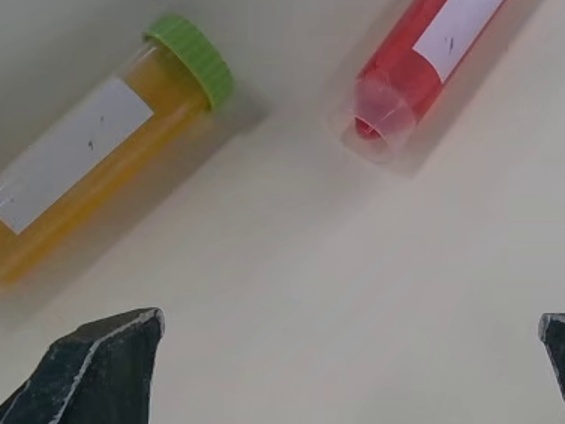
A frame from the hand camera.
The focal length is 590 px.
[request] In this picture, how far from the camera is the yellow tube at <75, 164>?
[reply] 19.2cm.
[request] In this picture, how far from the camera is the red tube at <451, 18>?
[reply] 22.3cm.
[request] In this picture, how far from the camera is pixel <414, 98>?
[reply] 21.7cm.
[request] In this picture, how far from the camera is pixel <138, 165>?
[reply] 20.9cm.
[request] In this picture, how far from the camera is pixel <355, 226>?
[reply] 21.8cm.
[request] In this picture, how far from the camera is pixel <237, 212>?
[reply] 21.5cm.
